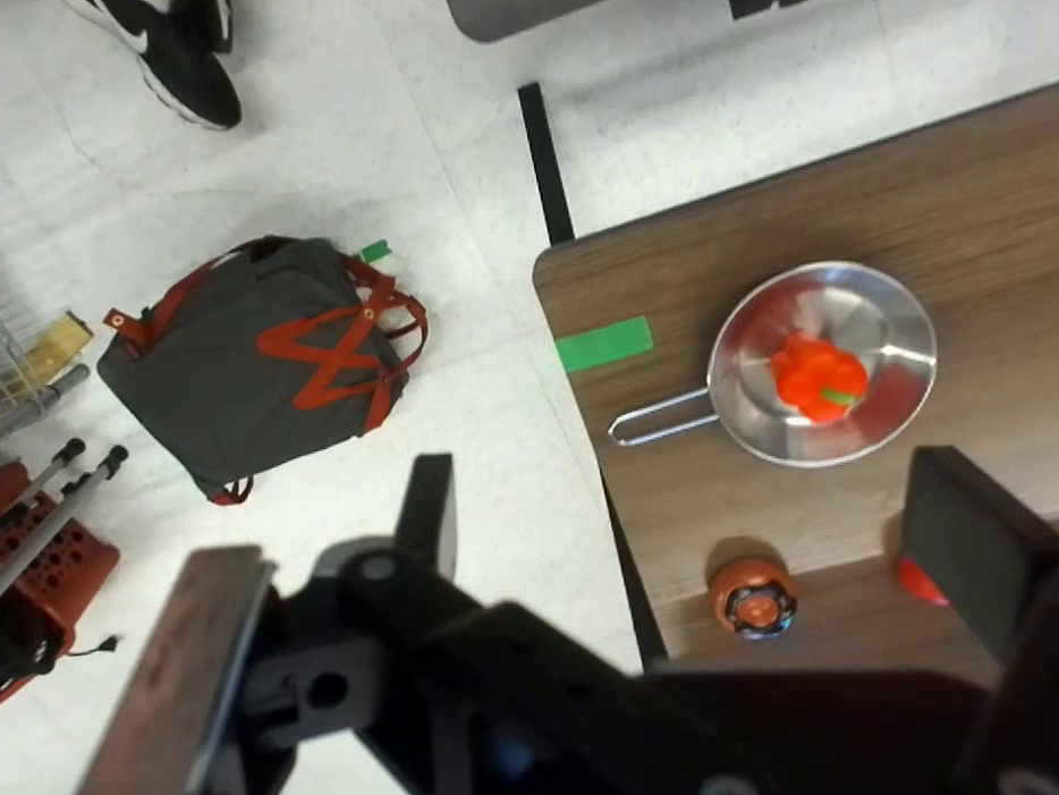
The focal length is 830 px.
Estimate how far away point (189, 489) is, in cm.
147.4
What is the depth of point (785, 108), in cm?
113.0
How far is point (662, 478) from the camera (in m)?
0.582
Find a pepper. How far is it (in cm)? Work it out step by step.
Position in the image: (820, 375)
Edges: (779, 351), (854, 404)
Apparent span = √((854 − 779)² + (404 − 351)²) = 92 px
True span ≈ 5.6 cm
Distance = focal length × true span / apparent span = 830 × 5.6 / 92 = 50.5 cm
